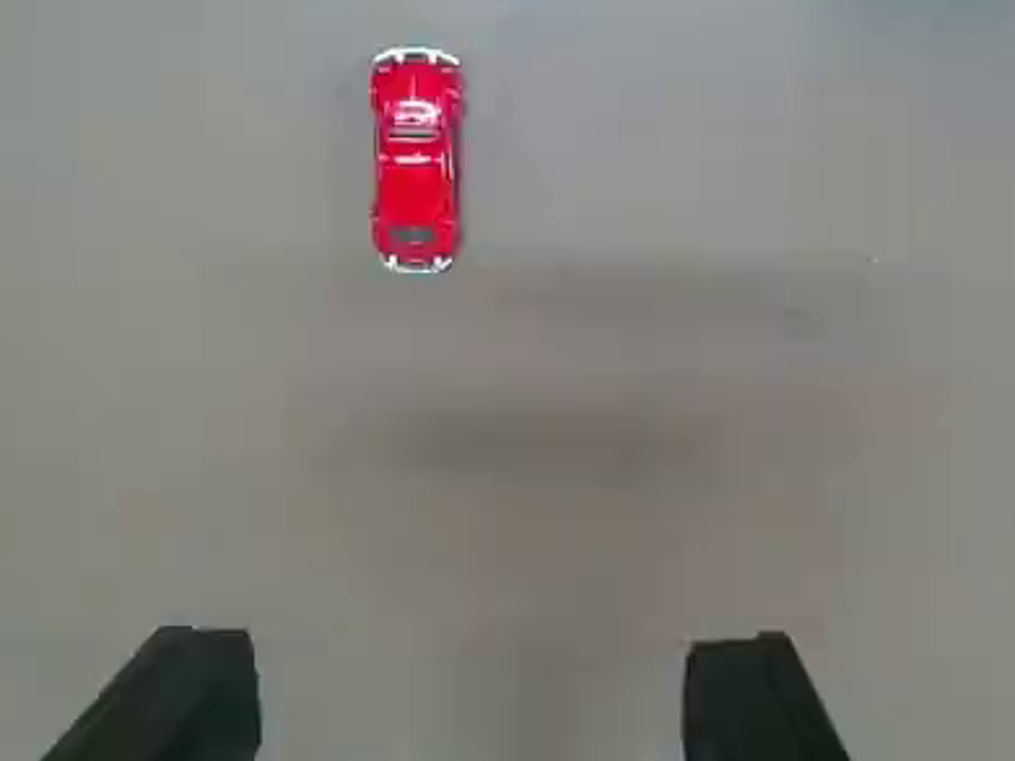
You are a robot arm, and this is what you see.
(1) Measured side to side, is the red toy car larger than 10 centimetres? (Y/N)
Solution: N
(2) Tell me the actual length of the red toy car.
Solution: About 11.7 centimetres
